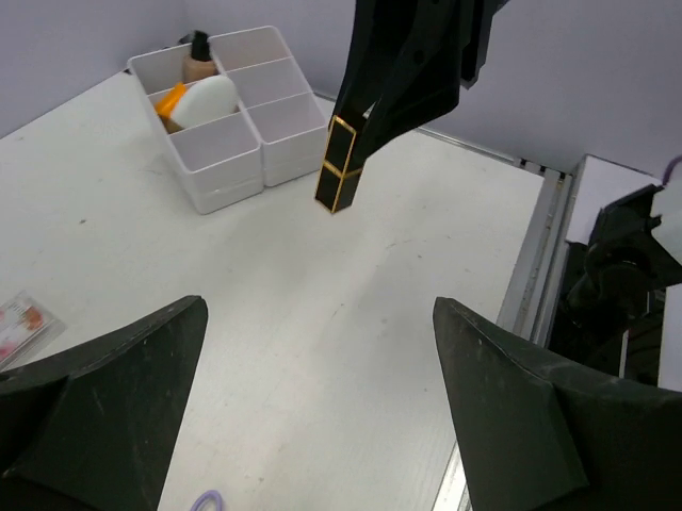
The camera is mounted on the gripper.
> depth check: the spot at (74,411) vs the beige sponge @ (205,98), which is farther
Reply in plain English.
Comparing how far the spot at (74,411) and the beige sponge @ (205,98) are from the camera, the farther is the beige sponge @ (205,98).
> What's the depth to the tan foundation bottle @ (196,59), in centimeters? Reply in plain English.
From the lens, the tan foundation bottle @ (196,59) is about 49.8cm away.
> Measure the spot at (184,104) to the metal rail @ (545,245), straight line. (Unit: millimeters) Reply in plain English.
The distance separating the spot at (184,104) and the metal rail @ (545,245) is roughly 465mm.
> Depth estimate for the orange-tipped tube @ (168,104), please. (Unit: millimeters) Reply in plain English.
The range from the camera to the orange-tipped tube @ (168,104) is 484mm.
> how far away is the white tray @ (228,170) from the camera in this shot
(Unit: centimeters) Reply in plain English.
Relative to the camera, the white tray @ (228,170) sits at a depth of 48.8cm.
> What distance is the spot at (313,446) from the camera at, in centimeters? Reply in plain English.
The z-distance from the camera to the spot at (313,446) is 36.3cm.
